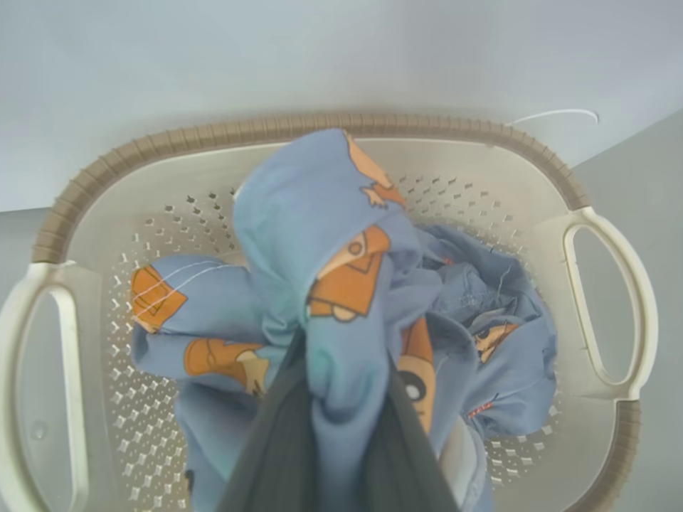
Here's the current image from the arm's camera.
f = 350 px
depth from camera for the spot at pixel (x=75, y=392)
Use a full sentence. From where the picture was taken, the spot at pixel (x=75, y=392) is about 15.4 centimetres away.
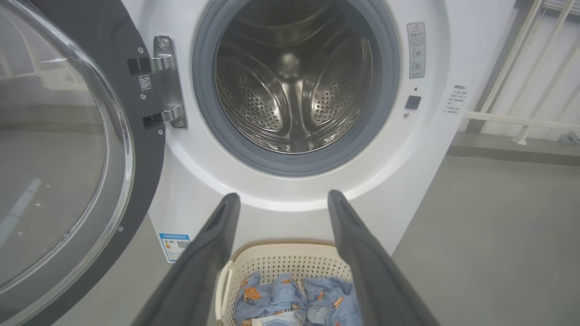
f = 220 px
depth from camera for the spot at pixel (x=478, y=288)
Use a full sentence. From where the picture was taken, the spot at pixel (x=478, y=288) is about 57.6 centimetres away.
